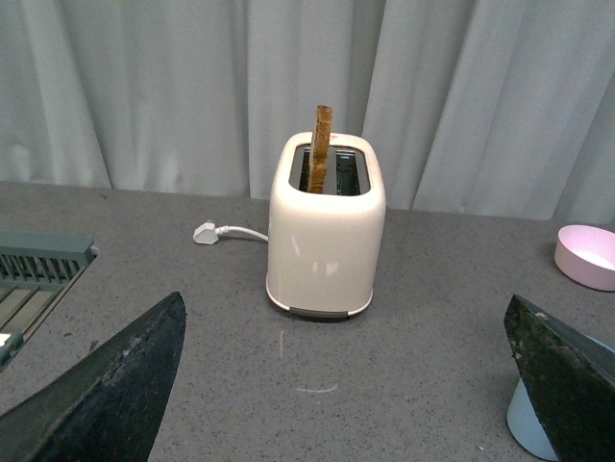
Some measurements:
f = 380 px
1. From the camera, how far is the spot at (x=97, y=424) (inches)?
Approximately 2.6 in
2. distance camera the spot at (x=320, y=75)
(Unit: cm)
Approximately 58.6 cm
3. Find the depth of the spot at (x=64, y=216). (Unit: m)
Approximately 0.636 m
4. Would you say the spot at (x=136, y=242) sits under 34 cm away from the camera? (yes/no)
No
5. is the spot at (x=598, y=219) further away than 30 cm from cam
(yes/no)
Yes
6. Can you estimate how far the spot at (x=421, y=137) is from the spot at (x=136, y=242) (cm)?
Approximately 48.8 cm
